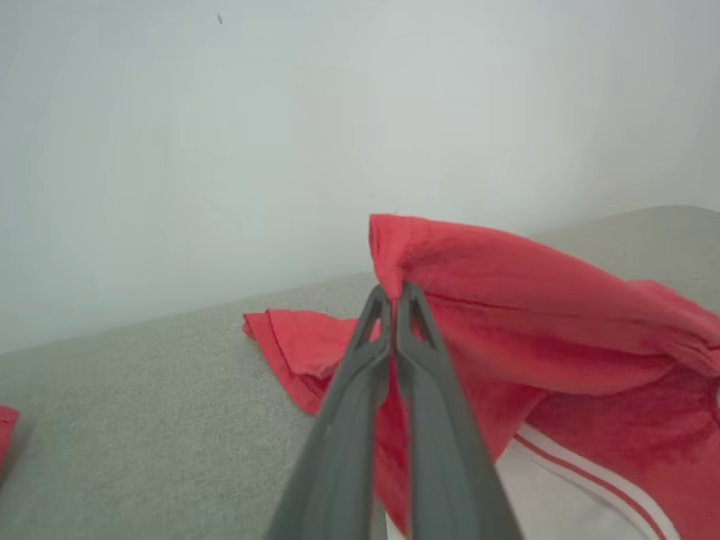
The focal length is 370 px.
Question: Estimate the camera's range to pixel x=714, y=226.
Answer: 49.6 cm

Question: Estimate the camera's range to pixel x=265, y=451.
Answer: 20.8 cm

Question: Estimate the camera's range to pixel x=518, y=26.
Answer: 49.4 cm

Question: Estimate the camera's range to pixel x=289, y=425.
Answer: 22.2 cm

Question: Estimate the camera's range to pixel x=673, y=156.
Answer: 68.6 cm

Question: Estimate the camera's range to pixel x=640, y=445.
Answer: 18.9 cm

